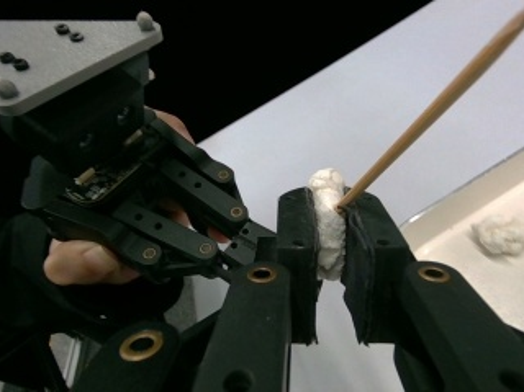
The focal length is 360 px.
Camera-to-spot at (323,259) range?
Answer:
It's 9.0cm away.
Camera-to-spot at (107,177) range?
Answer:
It's 15.9cm away.
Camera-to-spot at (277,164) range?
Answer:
It's 36.7cm away.
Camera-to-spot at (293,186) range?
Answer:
It's 32.3cm away.
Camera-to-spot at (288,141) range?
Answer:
It's 39.0cm away.
